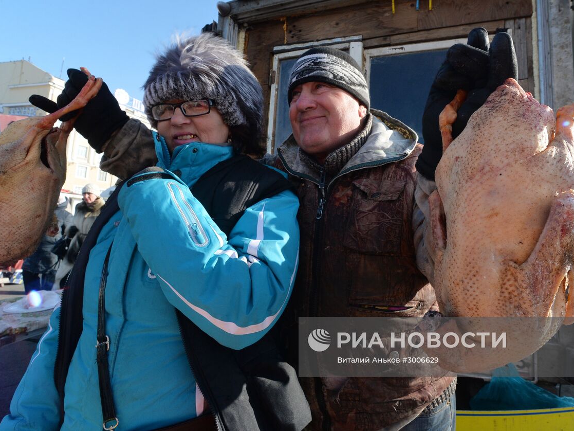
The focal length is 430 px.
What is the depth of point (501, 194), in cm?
55.7
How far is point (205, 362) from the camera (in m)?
0.674
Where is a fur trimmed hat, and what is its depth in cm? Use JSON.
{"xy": [207, 79], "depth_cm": 87.1}
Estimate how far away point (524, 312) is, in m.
0.550
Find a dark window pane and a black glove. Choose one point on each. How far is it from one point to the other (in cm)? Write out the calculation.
Dark window pane: pixel (282, 104), depth ≈ 203.1 cm
Black glove: pixel (467, 77), depth ≈ 66.9 cm
Offset in the image plane ≈ 45.4 cm
Depth offset = 203.1 - 66.9 = 136.2 cm
Total distance = √(offset in the image plane² + depth offset²) = √(45.4² + 136.2²) = 143.6 cm
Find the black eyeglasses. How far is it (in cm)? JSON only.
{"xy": [184, 108], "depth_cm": 87.3}
